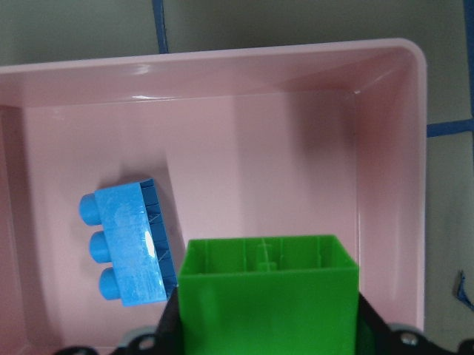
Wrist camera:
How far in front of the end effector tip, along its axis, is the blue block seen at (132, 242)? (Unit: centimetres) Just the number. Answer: 9.9
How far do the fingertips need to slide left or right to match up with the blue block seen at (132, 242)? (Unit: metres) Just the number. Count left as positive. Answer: 0.092
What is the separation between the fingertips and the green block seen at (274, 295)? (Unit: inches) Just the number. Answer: 1.8
